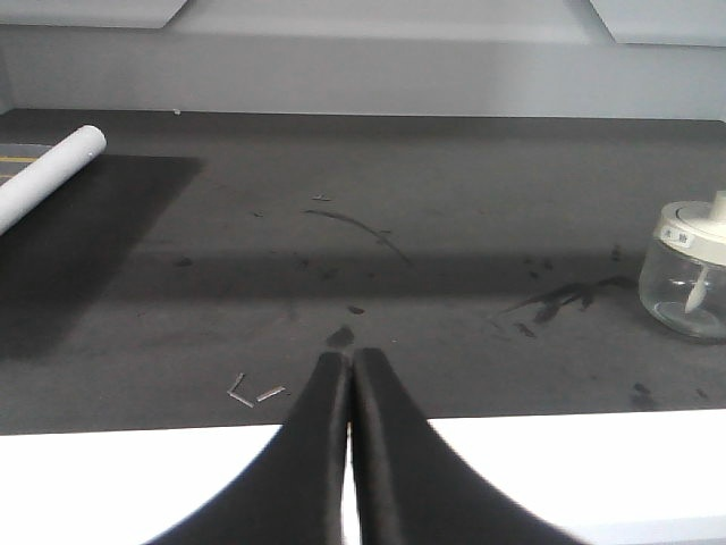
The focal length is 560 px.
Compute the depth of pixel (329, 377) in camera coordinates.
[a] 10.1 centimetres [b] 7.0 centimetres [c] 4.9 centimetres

[a]

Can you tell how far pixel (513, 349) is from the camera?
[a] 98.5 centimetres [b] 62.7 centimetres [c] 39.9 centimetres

[c]

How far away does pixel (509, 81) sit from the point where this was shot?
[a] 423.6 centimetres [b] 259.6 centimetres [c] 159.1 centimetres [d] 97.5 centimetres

[d]

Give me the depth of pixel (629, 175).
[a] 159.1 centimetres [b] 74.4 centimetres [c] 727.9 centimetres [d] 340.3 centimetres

[b]

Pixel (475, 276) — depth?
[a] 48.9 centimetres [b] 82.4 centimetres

[a]

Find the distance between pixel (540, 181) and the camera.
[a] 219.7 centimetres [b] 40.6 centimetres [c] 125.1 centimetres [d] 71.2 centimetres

[d]

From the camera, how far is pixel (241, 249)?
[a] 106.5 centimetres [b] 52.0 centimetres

[b]

